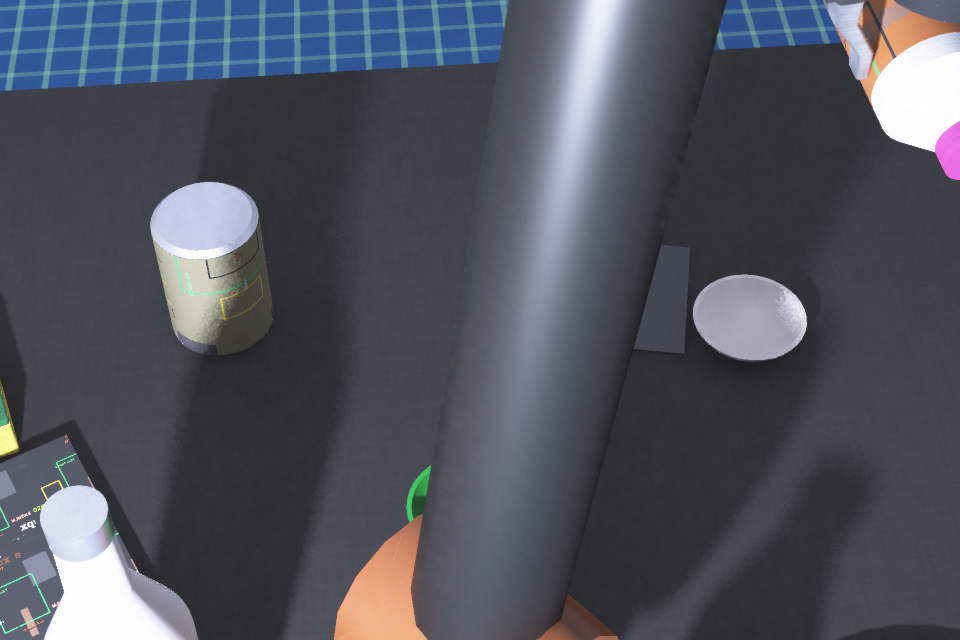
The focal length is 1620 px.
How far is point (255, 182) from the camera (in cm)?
129.1
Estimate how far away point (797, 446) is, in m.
1.118
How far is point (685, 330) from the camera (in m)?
1.184
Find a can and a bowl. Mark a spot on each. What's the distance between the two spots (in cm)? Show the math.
Can: at (213, 267), depth: about 109.9 cm
Bowl: at (749, 317), depth: about 119.0 cm
Offset in the image plane: about 37.9 cm
Depth offset = 119.0 - 109.9 = 9.1 cm
Total distance = sqrt(offset in the image plane^2 + depth offset^2) = sqrt(37.9^2 + 9.1^2) = 39.0 cm
